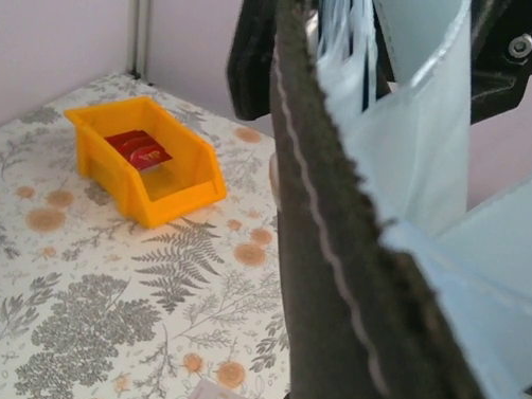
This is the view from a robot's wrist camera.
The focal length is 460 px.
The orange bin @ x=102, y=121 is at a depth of 594 mm.
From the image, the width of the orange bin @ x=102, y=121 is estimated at 171 mm.
